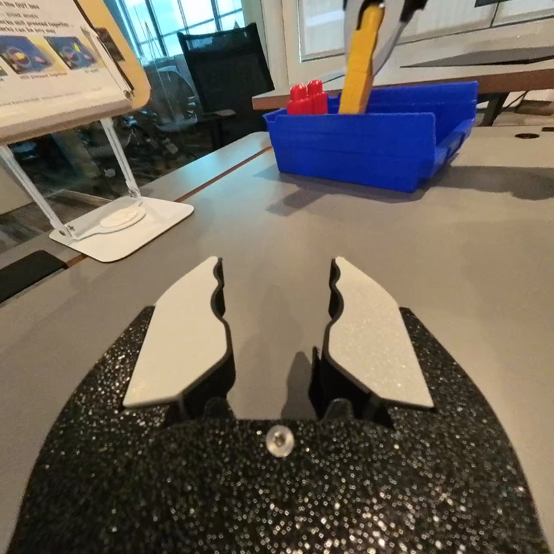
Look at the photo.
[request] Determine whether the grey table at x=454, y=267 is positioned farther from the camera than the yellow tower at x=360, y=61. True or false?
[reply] False
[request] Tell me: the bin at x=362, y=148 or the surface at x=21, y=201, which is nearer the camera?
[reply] That would be the bin at x=362, y=148.
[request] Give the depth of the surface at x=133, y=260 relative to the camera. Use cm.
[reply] Somewhere near 32.3 centimetres.
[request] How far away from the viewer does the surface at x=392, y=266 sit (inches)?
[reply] Roughly 9.7 inches.
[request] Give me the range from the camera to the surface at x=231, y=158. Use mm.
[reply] The depth is 615 millimetres.
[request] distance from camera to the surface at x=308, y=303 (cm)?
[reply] Estimated at 22.4 centimetres.
